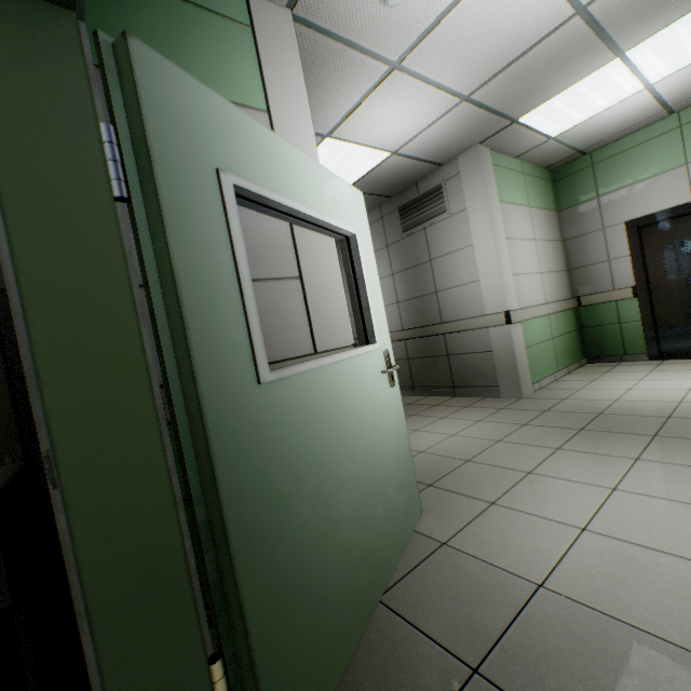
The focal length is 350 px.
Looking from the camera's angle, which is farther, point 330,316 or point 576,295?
point 576,295

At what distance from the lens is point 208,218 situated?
1.00 m

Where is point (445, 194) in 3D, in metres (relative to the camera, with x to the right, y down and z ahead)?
(1.40, -2.11, 4.85)

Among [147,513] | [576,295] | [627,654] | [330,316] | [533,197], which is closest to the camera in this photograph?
[147,513]

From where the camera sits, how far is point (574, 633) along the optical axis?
1.24m

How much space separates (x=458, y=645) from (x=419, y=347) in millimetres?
4600

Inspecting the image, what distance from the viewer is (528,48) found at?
289 centimetres

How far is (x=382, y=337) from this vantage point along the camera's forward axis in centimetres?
204

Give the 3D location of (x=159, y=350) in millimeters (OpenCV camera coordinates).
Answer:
(-477, 12, 886)

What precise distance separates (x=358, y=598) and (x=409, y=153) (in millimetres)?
4529

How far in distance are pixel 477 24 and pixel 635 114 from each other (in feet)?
10.9

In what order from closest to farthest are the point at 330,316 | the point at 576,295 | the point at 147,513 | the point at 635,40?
the point at 147,513 < the point at 330,316 < the point at 635,40 < the point at 576,295

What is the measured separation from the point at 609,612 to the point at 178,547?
155 centimetres

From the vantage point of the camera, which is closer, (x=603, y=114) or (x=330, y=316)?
(x=330, y=316)

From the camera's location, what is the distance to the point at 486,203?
4.40 m

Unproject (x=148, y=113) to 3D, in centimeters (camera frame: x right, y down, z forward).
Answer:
(-50, -59, 88)

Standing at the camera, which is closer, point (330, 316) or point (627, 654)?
point (627, 654)

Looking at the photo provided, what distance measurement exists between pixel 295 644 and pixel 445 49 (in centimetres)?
378

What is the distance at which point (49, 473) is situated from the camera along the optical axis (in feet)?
2.41

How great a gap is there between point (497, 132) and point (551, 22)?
1.56 meters

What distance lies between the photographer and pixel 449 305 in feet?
16.7

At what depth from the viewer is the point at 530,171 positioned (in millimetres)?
5305

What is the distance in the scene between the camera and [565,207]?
18.8 feet
